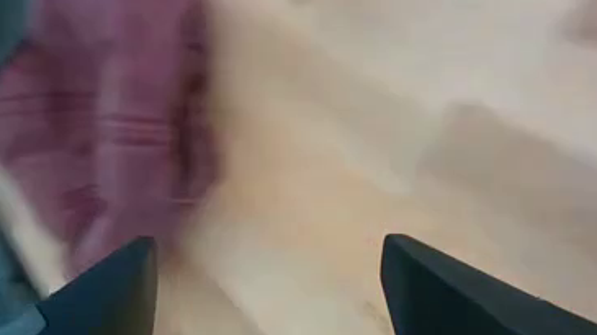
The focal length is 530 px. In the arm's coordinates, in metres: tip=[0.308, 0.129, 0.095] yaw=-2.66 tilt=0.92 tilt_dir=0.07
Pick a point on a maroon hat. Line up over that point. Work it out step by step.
Maroon hat: pixel (118, 95)
Going straight down, the gripper lands at: (501, 228)
Offset right in the picture ~ -0.139 m
Offset up in the picture ~ 0.051 m
Picture right, in the arm's axes = (cos(yaw), sin(yaw)) = (cos(-2.66), sin(-2.66)) = (-0.886, -0.463)
Picture up, in the arm's axes = (-sin(yaw), cos(yaw)) = (0.463, -0.886)
Move = offset right * picture right + offset up * picture up = -0.139 * (-0.886, -0.463) + 0.051 * (0.463, -0.886) = (0.147, 0.019) m
Target = tip + move = (0.308, 0.129) + (0.147, 0.019) = (0.455, 0.148) m
Distance to move = sqrt(0.147**2 + 0.019**2) = 0.148 m
Lined up to begin with (within 0.02 m)? 0.148 >= 0.02, so no
